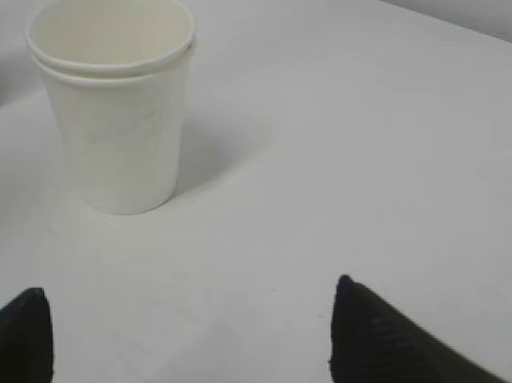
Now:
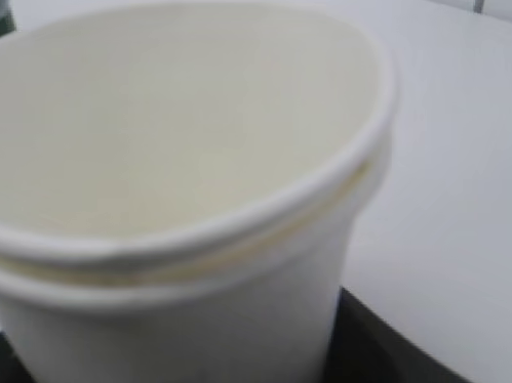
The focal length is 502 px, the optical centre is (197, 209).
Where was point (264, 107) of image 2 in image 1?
[108, 15]
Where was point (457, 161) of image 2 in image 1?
[206, 48]
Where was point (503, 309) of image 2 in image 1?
[227, 113]
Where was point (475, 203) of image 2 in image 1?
[215, 69]
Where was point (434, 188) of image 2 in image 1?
[195, 64]
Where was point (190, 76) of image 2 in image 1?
[73, 2]
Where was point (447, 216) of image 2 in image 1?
[202, 77]
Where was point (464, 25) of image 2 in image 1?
out of view
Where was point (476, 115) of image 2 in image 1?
[216, 21]
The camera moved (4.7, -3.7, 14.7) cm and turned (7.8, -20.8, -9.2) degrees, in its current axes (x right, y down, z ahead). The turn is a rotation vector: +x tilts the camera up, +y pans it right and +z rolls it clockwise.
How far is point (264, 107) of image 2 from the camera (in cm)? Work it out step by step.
Match in image 1: (108, 15)
Lens distortion: small
Without the rotation = (108, 15) rotated by (-7.8, 20.8, 9.2) degrees = (318, 92)
Disparity in x = 318 - 264 = 54 px
Pixels from centre = 318 - 197 = 121 px
Depth = (focal length · move right - pixels from centre · move ahead) / disparity = (502 · 4.7 - 121 · 14.7) / 54 = (2359.4 - 1778.7) / 54 = 580.7 / 54 = 10.8 cm
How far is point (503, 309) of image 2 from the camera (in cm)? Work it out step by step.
Match in image 1: (227, 113)
Lens distortion: small
Without the rotation = (227, 113) rotated by (-7.8, 20.8, 9.2) degrees = (431, 199)
Disparity in y = 199 - 309 = -110 px
Pixels from centre = 199 - 209 = -10 px
Depth = (focal length · move down - pixels from centre · move ahead) / disparity = (502 · (-3.7) - (-10) · 14.7) / (-110) = (-1857.4 - (-147)) / (-110) = -1710.4 / (-110) = 15.5 cm
